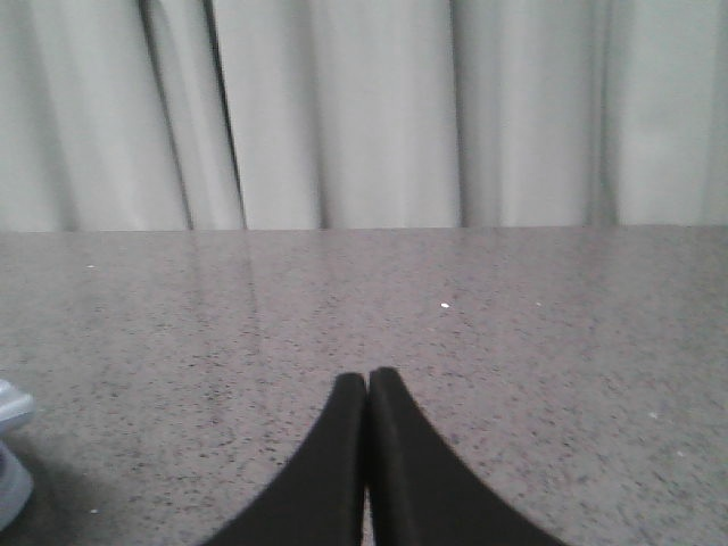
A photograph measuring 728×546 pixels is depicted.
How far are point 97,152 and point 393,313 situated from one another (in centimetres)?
47.1

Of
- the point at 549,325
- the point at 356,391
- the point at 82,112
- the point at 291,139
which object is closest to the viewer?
the point at 356,391

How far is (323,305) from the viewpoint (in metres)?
0.472

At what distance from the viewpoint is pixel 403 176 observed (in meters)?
0.627

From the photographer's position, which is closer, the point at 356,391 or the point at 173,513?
the point at 356,391

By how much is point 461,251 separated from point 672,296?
0.194 metres

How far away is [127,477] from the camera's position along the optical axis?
29.4 centimetres

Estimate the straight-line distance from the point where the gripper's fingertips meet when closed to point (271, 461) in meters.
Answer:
0.201

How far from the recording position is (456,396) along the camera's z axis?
337 mm

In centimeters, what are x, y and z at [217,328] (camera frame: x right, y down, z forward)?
(-12.0, 5.4, 44.6)

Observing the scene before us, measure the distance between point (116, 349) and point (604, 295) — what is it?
0.384m

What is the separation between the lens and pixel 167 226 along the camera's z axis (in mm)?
708

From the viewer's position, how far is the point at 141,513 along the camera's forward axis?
0.270 m

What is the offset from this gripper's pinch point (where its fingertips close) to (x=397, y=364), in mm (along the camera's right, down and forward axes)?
(19, 38, 258)

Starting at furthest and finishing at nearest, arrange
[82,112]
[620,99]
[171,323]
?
[82,112] → [620,99] → [171,323]

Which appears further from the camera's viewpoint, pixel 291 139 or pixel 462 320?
pixel 291 139

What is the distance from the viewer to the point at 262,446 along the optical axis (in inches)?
12.14

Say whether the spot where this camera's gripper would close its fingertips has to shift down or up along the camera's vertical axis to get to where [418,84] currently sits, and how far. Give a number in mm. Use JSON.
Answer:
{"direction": "up", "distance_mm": 216}

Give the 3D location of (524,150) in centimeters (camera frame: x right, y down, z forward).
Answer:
(16.5, -11.7, 59.0)

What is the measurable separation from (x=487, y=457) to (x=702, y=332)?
0.201m

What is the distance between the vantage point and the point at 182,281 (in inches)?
21.52

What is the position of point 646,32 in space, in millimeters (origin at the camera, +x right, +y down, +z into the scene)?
(266, -219, 537)

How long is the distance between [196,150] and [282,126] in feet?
0.382

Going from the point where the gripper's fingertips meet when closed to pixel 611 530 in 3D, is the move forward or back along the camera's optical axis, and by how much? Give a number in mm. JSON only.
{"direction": "forward", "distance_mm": 123}

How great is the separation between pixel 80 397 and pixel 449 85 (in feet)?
1.457

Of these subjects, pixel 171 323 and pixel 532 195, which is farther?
pixel 532 195

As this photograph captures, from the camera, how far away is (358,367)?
376 millimetres
